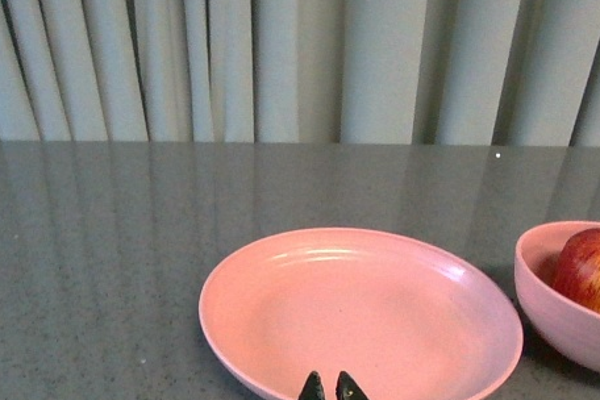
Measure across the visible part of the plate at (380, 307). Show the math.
Actual size: about 18.7 cm
Edge pixels: (198, 308), (521, 344)
Size in the image = sqrt((521 - 198)^2 + (344 - 308)^2) = 325 px
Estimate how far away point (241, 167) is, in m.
0.62
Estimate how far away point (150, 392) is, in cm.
29.5
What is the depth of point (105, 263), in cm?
41.9
